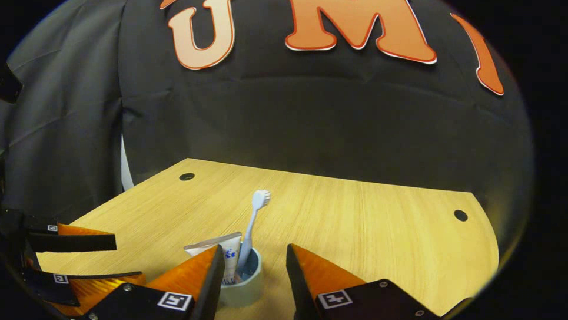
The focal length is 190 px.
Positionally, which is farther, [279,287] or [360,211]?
[360,211]

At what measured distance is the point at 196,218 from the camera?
424 millimetres

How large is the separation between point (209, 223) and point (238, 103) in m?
0.427

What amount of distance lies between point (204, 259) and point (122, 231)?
1.405 ft

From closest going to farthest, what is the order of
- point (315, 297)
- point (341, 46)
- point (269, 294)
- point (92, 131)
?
point (315, 297)
point (269, 294)
point (341, 46)
point (92, 131)

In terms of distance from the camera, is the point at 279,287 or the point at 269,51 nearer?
the point at 279,287

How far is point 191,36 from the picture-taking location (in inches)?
19.51

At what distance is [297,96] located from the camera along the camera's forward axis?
50.7 centimetres

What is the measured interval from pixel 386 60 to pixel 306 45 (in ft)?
0.695

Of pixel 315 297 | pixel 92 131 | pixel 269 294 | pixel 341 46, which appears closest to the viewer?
pixel 315 297

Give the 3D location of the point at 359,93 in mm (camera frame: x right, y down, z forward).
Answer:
(203, -192, 441)

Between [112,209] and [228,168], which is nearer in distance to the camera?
[112,209]

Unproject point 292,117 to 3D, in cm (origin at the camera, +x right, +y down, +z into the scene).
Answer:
(2.7, -14.1, 54.6)

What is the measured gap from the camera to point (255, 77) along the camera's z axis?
518 millimetres

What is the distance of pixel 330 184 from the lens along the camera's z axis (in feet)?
1.904

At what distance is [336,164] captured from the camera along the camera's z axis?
57.6 cm

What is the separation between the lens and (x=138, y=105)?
0.726 meters

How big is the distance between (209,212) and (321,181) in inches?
14.05

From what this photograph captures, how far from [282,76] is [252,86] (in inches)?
4.14

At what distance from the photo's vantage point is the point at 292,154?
608mm

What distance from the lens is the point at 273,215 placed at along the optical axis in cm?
45.4

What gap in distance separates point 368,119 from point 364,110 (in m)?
0.031

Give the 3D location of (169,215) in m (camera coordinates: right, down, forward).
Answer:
(-0.302, 0.169, 0.420)
